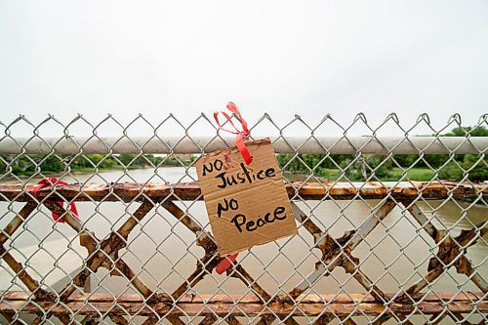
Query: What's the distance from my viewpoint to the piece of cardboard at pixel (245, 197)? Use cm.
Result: Around 69.9 centimetres.
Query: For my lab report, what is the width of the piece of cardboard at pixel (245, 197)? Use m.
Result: About 0.183 metres.
